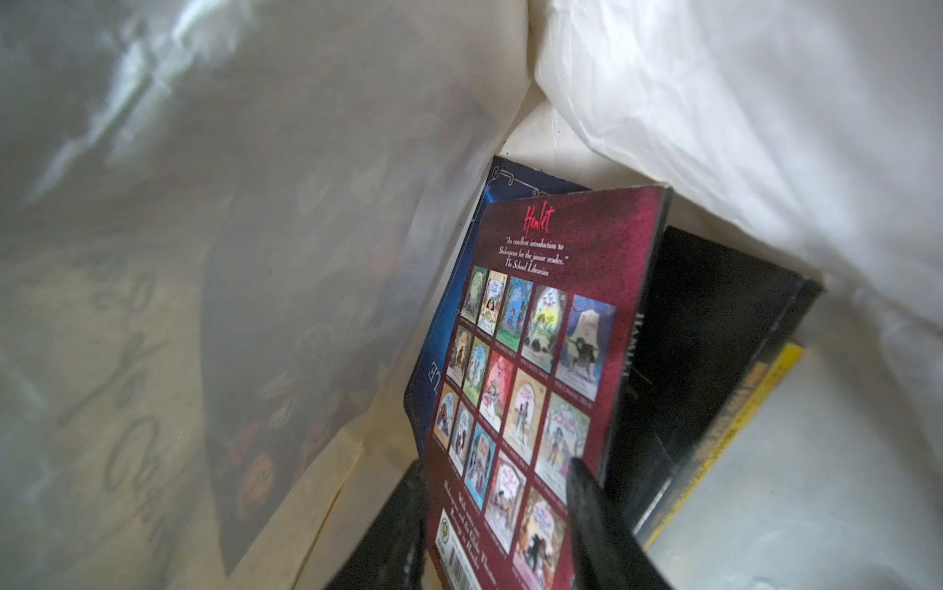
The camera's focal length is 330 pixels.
What's the approach-axis offset to the blue book at <439, 337> from the fingertips?
~5.0 in.

How far must the end effector travel sideways and vertically to aim directly at the red book at <550, 332>?
Right 1.1 in; up 0.4 in.

The blue book at <439, 337> — left of the gripper or not?
Yes.

The red book at <550, 332>: still ahead of the fingertips after they advance 1 in in the direction they face?
Yes.

